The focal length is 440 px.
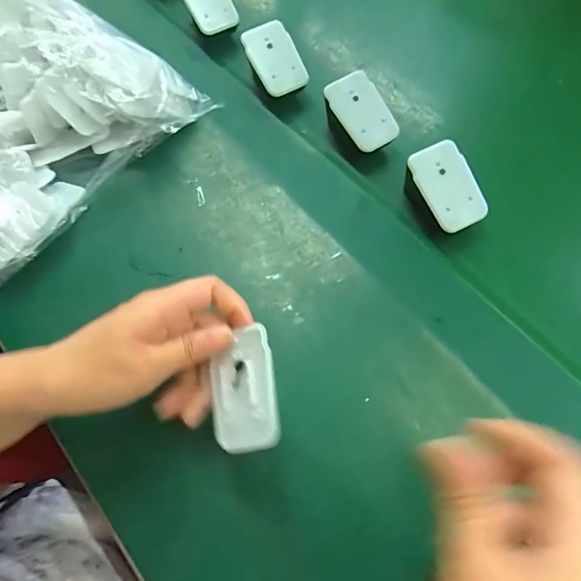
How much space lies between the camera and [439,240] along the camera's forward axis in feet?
1.177

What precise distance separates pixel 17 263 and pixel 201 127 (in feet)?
0.619

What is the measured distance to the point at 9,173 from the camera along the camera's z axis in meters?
0.331

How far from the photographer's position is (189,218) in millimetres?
364

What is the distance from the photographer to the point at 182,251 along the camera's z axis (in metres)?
0.355

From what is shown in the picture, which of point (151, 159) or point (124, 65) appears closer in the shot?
point (124, 65)

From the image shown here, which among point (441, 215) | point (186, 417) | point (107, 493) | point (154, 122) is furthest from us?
point (154, 122)

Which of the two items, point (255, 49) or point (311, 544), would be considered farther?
point (255, 49)

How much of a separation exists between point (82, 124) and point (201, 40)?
0.514ft

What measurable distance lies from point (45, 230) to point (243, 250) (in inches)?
5.94

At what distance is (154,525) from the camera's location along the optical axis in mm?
310

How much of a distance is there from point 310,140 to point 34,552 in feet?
1.325

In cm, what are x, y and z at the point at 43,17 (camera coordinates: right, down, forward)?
(-19.3, -21.4, 34.0)

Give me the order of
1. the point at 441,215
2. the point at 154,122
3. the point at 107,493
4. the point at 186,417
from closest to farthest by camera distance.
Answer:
1. the point at 186,417
2. the point at 107,493
3. the point at 441,215
4. the point at 154,122

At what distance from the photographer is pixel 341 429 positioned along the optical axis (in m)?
0.339

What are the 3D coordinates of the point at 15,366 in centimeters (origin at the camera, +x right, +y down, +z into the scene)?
(-15.0, 4.2, 23.8)

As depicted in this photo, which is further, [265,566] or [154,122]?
[154,122]

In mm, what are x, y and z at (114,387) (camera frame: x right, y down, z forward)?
(-95, 52, 234)

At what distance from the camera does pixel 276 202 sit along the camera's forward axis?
36.3 cm

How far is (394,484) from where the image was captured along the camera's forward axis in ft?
1.083

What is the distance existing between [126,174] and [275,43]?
17.5cm

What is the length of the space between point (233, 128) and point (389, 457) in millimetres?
310

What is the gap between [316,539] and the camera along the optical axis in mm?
326
